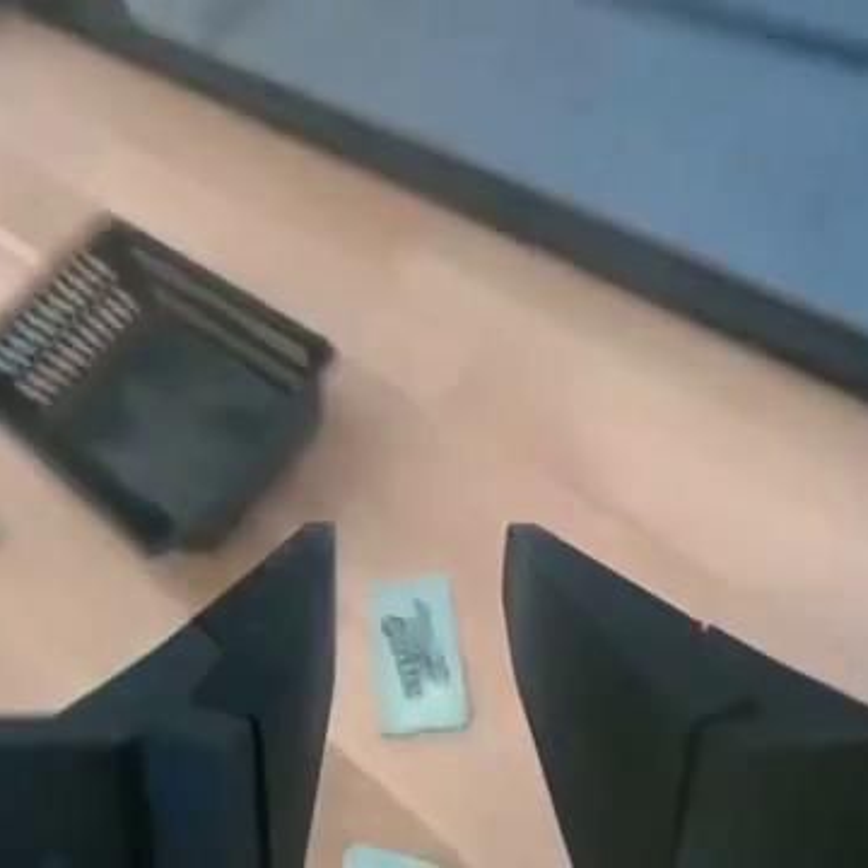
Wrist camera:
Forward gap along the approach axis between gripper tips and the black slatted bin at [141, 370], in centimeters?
~29.5 centimeters.
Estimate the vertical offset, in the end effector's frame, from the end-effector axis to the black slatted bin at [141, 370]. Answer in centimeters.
Down 5.6 centimeters.
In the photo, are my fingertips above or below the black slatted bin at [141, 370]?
Below.
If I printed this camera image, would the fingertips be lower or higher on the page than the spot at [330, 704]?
Higher.
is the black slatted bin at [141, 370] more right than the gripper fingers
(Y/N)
N.
